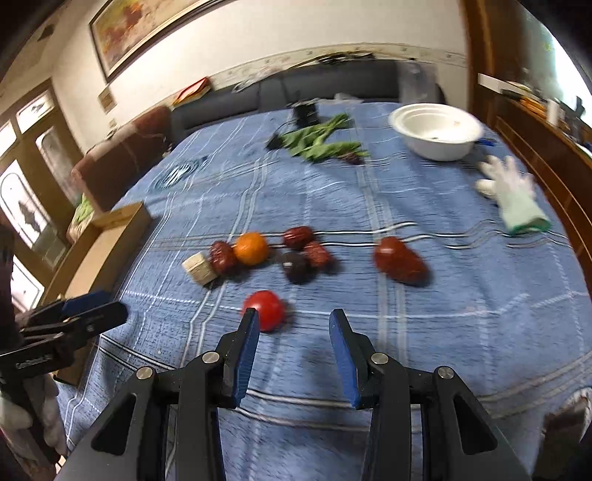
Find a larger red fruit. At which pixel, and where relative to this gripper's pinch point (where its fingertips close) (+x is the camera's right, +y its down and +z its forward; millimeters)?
[400, 259], offset (79, -34, 26)

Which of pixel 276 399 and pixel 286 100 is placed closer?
pixel 276 399

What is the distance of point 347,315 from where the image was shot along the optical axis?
0.526 feet

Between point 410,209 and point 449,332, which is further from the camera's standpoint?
point 410,209

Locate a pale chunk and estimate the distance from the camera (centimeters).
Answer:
(199, 268), 19.3 centimeters

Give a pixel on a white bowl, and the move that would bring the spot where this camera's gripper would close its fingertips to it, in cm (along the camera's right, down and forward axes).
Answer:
[437, 129], offset (24.4, -24.9, 15.4)

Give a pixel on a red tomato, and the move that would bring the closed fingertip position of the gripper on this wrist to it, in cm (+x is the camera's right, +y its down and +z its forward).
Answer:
[266,309], offset (-1.9, 0.1, 2.4)

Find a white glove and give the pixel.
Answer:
(514, 193)

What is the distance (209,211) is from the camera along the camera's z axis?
29.0 cm

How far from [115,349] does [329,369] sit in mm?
221

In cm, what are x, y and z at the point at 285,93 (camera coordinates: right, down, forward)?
(-3.9, -91.3, 104.4)

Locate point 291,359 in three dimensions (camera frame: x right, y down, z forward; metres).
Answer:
(-0.001, 0.072, 0.145)

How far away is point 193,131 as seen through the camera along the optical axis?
1.33 m

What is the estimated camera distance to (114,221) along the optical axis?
1.106ft

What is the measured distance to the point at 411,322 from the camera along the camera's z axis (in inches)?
5.66

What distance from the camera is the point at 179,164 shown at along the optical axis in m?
0.48

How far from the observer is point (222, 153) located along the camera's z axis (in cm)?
43.8

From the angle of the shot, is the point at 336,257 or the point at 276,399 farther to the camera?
the point at 336,257

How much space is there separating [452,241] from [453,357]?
0.372 ft

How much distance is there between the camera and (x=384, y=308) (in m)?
0.16

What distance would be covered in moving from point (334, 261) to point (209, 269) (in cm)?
11.2
